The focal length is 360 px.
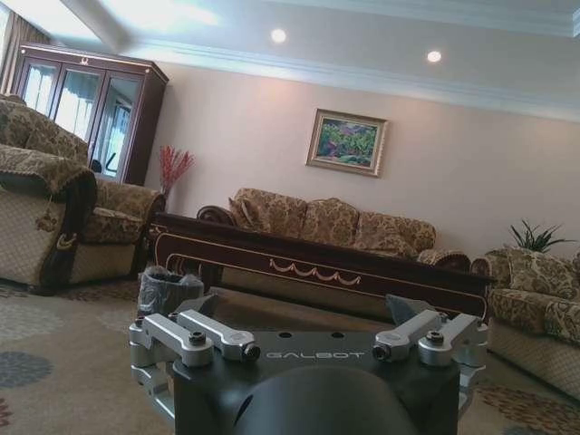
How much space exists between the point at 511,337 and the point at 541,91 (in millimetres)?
2906

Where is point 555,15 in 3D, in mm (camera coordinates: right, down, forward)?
(2157, -1629, 2815)

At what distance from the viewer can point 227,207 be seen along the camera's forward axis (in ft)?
12.94

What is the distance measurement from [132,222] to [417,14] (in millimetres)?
2782

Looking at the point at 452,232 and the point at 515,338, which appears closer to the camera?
the point at 515,338

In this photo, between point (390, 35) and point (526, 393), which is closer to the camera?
point (526, 393)

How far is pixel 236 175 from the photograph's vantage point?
4017 mm

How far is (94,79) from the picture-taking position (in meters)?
3.83

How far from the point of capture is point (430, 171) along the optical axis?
3821 millimetres

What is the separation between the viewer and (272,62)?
13.360ft

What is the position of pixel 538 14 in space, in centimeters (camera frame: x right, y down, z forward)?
(203.7, -165.1, 283.4)

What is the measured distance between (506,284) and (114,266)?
261.2 cm

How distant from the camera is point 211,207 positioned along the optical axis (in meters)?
3.01

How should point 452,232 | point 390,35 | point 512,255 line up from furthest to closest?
point 452,232 → point 390,35 → point 512,255

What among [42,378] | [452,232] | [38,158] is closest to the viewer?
[42,378]

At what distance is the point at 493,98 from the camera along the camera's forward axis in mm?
3825

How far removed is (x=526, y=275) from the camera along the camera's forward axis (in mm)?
2301

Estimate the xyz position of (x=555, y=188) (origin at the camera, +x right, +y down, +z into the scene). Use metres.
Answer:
(2.830, -0.336, 3.689)

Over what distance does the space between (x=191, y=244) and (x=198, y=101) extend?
9.190ft

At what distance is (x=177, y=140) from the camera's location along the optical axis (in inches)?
161.96

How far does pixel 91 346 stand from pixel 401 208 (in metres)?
3.28

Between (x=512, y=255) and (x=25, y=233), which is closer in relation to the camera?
(x=25, y=233)

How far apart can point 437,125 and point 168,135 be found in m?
3.04
